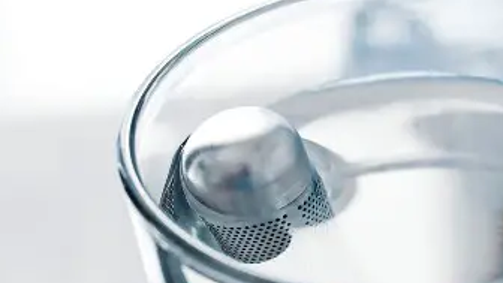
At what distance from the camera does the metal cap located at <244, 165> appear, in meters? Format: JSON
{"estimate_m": 0.332}
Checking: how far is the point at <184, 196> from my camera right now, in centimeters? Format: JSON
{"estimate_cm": 33.8}
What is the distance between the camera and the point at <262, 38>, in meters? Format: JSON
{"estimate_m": 0.363}
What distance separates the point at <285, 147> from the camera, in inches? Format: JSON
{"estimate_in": 13.1}
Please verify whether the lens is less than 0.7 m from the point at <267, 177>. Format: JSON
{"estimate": true}
